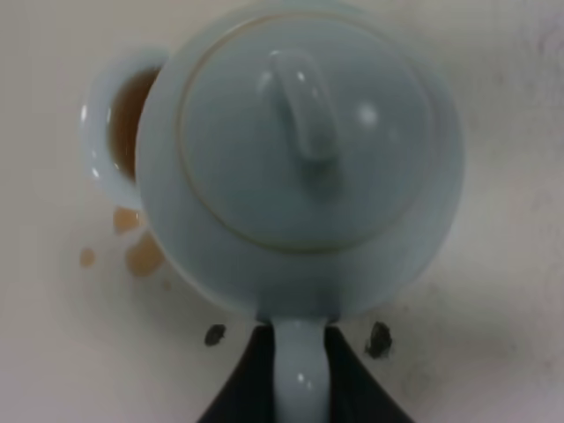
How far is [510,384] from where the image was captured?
0.555ft

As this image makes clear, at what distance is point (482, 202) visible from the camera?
16.9 cm

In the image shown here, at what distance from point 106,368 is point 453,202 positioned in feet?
0.574

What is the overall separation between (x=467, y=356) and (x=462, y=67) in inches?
3.63

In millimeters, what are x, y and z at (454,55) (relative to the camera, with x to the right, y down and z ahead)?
(54, -49, 171)

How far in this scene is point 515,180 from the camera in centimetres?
16.5

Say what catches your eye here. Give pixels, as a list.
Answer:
- blue porcelain teapot (300,159)

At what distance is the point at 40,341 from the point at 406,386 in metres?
0.188

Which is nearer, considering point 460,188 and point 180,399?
point 460,188

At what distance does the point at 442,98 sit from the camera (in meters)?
0.173

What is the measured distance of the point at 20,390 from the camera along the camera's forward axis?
0.283 meters

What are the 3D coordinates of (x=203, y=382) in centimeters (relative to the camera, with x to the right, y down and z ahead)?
(-3.3, 7.2, 22.4)

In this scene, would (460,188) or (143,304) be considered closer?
(460,188)

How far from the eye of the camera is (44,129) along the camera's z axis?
10.38 inches

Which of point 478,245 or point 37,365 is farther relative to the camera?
point 37,365

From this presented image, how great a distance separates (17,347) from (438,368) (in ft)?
0.712

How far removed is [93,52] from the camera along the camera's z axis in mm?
246

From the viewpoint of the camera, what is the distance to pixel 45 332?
0.889 feet
